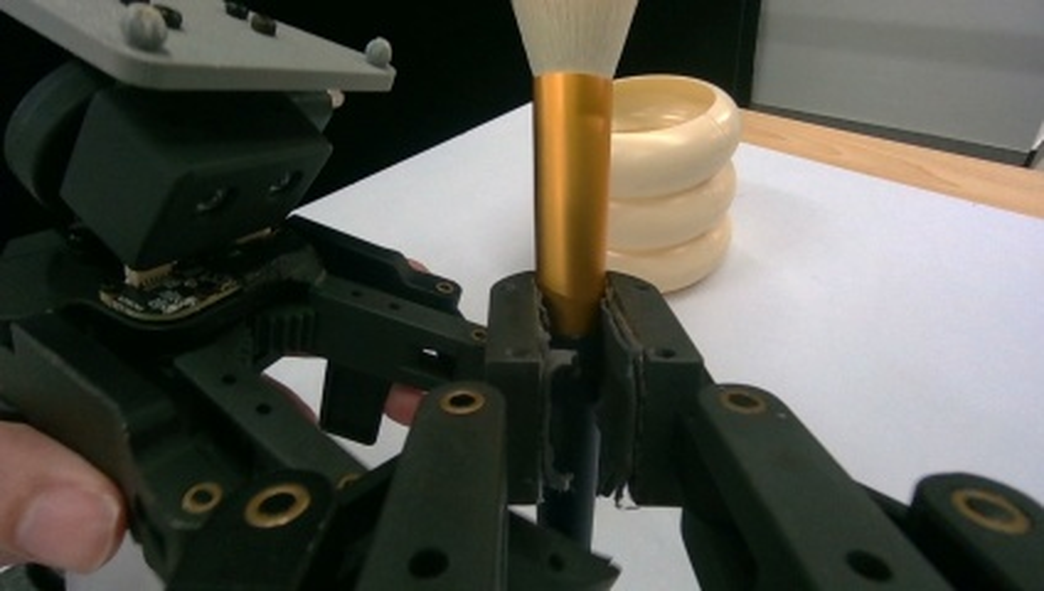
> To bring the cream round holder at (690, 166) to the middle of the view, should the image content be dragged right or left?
Left
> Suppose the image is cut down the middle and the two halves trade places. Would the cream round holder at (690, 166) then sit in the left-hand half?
Yes
